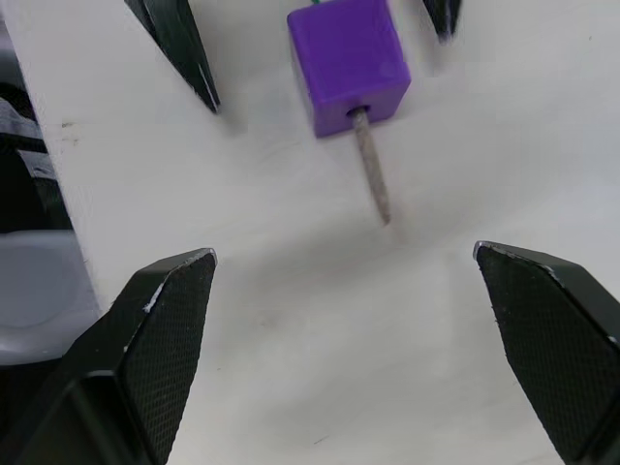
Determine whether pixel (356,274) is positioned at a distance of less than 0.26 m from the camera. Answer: Yes.
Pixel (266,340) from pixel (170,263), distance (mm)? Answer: Around 48 mm.
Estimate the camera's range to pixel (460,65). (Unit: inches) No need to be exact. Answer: Around 5 in.
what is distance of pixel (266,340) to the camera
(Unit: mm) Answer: Around 118 mm.
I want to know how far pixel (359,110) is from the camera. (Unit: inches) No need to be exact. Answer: Around 4 in.
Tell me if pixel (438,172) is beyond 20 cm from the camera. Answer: No.
